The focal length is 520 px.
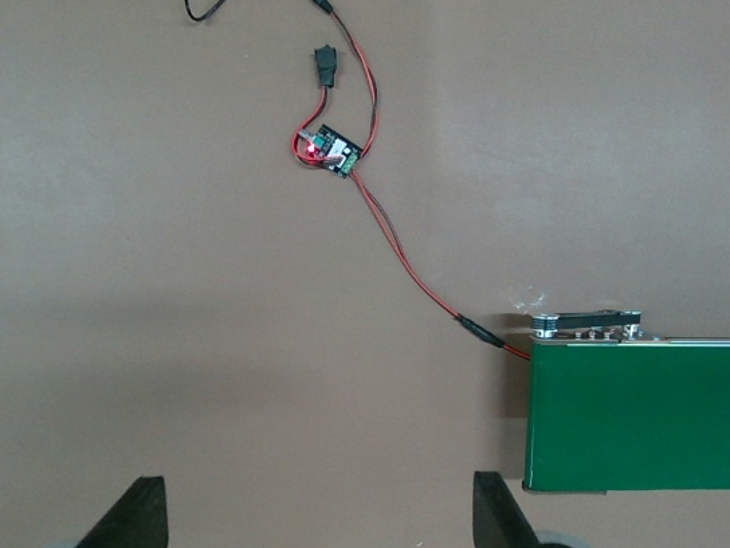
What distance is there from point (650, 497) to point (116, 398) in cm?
61.3

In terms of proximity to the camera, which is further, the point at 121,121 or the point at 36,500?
the point at 36,500

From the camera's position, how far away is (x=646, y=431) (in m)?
0.51

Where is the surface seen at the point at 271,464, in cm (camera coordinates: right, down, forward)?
(-10.4, 21.3, 57.3)

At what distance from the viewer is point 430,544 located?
58.8 centimetres

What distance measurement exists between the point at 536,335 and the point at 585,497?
227 millimetres

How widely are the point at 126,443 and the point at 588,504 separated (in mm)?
526

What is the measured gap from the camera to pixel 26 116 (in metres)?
0.53

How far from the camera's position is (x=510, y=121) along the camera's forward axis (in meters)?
0.55

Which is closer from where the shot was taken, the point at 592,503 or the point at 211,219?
the point at 211,219

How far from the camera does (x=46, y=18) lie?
521 millimetres

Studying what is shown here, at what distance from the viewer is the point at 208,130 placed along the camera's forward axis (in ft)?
1.76

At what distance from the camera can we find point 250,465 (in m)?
0.57

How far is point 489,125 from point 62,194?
451mm

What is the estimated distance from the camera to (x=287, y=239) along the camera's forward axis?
21.68 inches

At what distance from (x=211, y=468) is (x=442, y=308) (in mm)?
312

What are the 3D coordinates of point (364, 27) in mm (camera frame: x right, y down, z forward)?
(-1, -249, 532)

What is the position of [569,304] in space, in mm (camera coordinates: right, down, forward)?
(222, 33, 567)

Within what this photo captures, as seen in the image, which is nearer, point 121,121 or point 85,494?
point 121,121

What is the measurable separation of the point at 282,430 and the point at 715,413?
44.3 centimetres

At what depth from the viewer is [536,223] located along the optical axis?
557 mm
